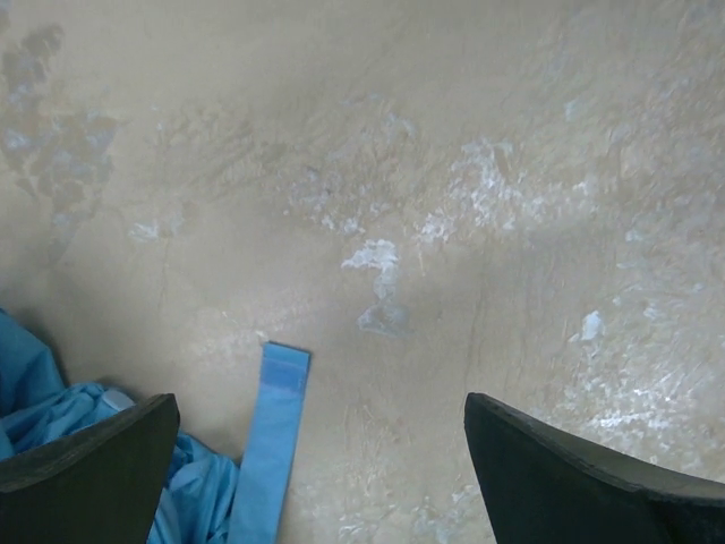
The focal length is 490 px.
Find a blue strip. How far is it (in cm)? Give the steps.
Pixel: (286, 365)
Edge pixels: (247, 442), (294, 451)
Apparent size = √((294 − 247)² + (451 − 442)²) = 48 px
Physical size ≈ 3.1 cm
Depth = focal length × physical size / apparent size = 490 × 3.1 / 48 = 31.6 cm
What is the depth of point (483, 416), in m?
0.12
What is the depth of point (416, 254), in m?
0.29
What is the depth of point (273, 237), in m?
0.31
